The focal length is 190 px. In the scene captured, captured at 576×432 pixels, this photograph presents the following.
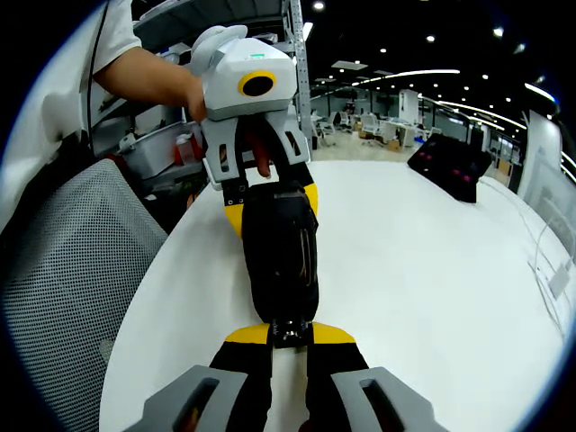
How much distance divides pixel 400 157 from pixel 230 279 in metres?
3.63

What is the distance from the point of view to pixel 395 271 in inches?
6.15

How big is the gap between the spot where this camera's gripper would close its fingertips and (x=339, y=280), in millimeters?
53

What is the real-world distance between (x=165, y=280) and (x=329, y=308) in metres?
0.17

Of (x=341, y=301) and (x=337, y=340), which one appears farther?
(x=341, y=301)

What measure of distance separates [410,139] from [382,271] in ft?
13.70

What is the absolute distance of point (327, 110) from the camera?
186.72 inches

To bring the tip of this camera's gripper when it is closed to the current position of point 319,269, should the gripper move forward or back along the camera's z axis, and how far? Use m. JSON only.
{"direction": "forward", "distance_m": 0.043}

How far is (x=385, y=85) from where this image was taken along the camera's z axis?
3892 millimetres

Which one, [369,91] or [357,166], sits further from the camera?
[369,91]

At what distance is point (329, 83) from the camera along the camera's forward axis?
167.86 inches

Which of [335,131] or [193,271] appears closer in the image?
[193,271]

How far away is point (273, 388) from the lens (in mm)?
89

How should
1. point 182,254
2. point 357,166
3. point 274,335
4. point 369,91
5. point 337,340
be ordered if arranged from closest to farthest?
point 337,340 → point 274,335 → point 182,254 → point 357,166 → point 369,91

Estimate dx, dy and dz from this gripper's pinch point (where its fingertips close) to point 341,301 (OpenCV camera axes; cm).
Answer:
(3.7, -0.4, 1.4)

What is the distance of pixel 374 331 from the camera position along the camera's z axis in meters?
0.12

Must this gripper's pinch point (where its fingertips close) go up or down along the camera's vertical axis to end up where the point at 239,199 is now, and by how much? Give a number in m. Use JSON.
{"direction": "up", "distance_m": 0.088}

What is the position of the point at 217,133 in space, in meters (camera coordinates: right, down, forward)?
(-0.066, -0.086, 0.149)

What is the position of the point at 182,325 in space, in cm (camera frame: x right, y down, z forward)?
(-8.8, 7.9, 12.4)

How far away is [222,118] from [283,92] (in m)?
0.06

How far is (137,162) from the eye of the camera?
82.8 centimetres

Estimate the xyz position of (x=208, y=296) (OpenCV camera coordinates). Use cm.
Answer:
(-7.3, 6.0, 15.1)

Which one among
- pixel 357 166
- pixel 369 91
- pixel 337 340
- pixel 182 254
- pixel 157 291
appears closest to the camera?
pixel 337 340

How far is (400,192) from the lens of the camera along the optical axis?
279mm

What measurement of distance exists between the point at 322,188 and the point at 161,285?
266 mm

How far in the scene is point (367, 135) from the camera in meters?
3.67

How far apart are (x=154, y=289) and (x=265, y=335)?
0.15 meters
